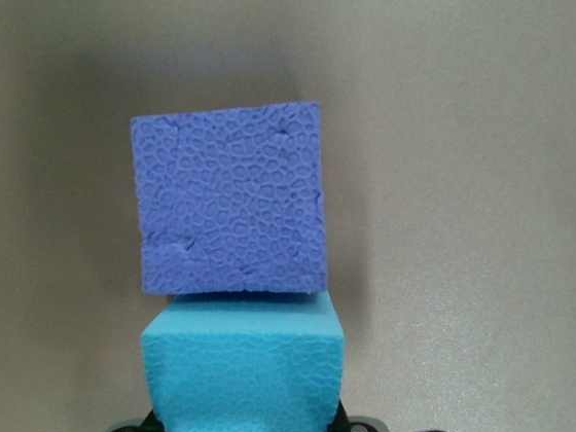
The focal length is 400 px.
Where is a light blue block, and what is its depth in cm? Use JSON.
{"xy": [243, 367], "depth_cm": 11.4}
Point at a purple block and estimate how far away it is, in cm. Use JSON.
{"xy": [229, 184], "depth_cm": 12.6}
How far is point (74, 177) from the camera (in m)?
0.202
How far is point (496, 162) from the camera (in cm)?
17.2
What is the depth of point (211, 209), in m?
0.128
